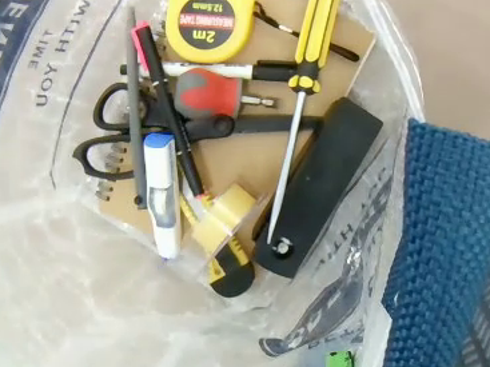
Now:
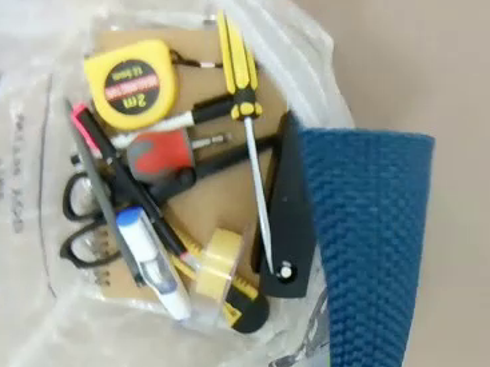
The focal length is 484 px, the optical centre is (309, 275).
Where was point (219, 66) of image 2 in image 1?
[295, 33]
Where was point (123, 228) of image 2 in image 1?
[147, 148]
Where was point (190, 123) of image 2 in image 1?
[247, 76]
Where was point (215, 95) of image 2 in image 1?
[281, 59]
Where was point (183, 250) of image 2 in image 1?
[198, 191]
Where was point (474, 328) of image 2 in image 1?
out of view
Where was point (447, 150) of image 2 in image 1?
hidden
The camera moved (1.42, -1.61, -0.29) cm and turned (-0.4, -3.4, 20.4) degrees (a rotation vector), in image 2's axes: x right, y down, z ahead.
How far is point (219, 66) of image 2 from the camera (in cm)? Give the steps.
Match in image 1: (295, 33)
Lens distortion: too large to triangulate
Depth by eye: about 30.9 cm
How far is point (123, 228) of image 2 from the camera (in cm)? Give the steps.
Match in image 1: (147, 148)
Lens distortion: too large to triangulate
Depth by eye: about 30.5 cm
